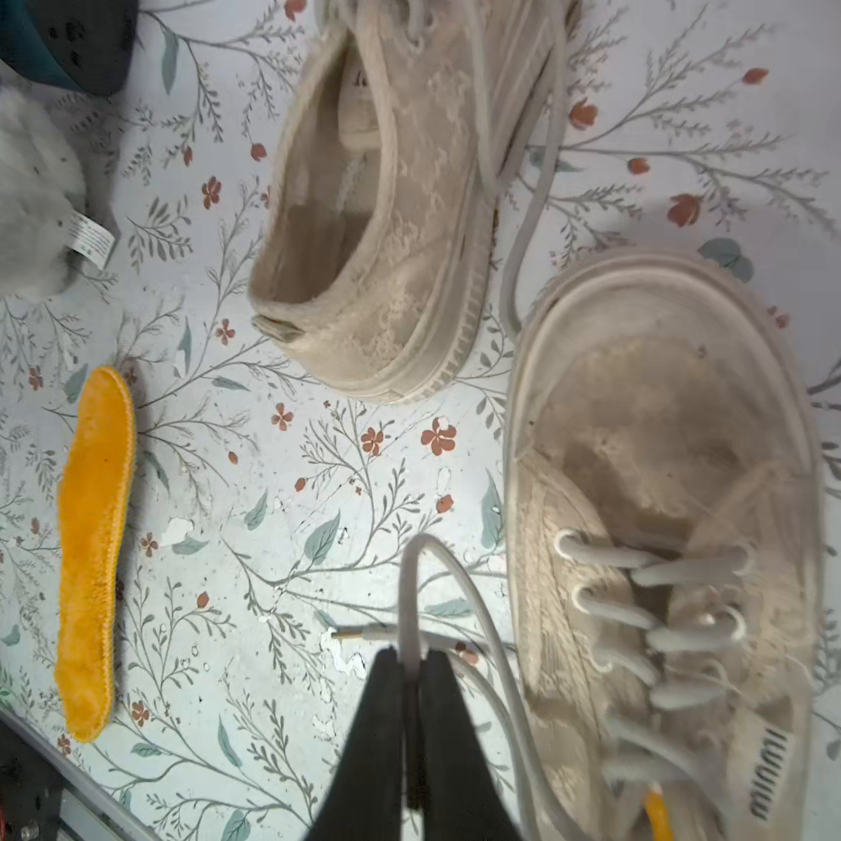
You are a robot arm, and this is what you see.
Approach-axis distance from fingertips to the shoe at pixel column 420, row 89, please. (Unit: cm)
~10.9 cm.

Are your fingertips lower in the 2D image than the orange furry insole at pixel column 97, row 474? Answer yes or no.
Yes.

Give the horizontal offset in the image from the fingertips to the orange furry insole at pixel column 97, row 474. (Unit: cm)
20.7 cm left.

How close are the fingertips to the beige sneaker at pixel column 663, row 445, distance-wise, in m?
~0.102 m.

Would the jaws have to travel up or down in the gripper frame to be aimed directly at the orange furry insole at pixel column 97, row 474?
Down.

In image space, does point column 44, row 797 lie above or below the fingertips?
Below.

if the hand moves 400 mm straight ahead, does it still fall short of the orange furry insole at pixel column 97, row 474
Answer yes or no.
No.

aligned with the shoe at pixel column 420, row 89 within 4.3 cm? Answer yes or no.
No.

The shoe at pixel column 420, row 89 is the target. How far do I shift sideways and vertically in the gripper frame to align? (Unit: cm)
0.1 cm right; 10.6 cm up.

